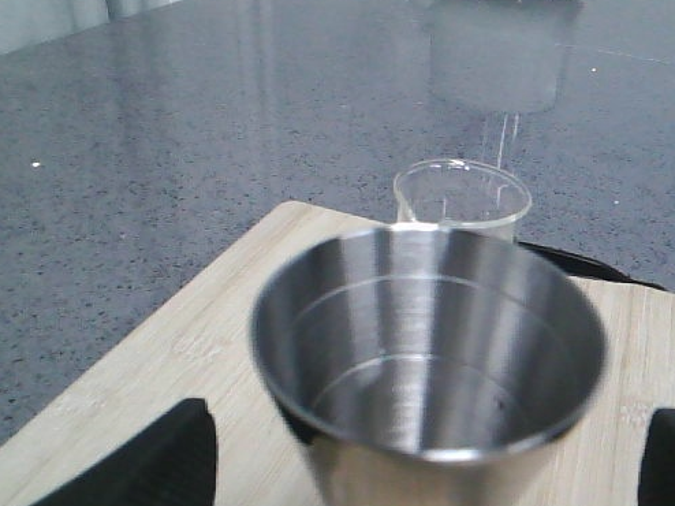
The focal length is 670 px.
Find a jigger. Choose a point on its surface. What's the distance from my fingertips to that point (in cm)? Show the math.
Where the fingertips would meet: at (432, 450), depth ≈ 11.6 cm
Jigger: at (429, 357), depth ≈ 11.7 cm
Forward = object depth − fingertip depth = 11.7 − 11.6 = 0.1 cm
Right of the fingertips ≈ -0.1 cm
Down from the fingertips ≈ -1.6 cm
Total distance = √(forward² + right² + down²) = √(0.1² + (-0.1)² + (-1.6)²) = 1.6 cm
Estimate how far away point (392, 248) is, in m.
0.108
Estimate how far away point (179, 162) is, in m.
0.411
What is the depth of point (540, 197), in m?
0.417
